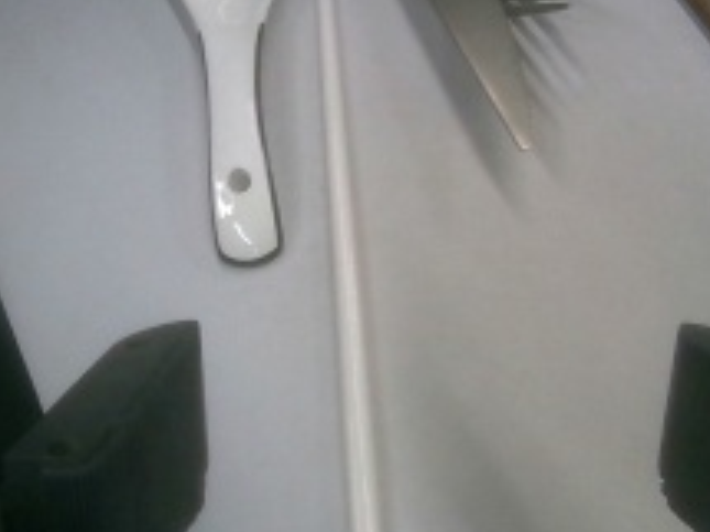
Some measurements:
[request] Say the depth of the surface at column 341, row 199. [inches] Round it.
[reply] Looks like 8 inches.
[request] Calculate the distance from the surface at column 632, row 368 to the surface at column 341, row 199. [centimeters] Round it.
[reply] Straight line: 9 centimeters.
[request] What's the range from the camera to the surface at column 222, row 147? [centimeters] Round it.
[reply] Somewhere near 19 centimeters.
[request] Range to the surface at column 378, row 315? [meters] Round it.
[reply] Close to 0.18 meters.
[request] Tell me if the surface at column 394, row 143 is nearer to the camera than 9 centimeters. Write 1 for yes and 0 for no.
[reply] 0
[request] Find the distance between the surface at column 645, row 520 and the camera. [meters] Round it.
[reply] Somewhere near 0.15 meters.
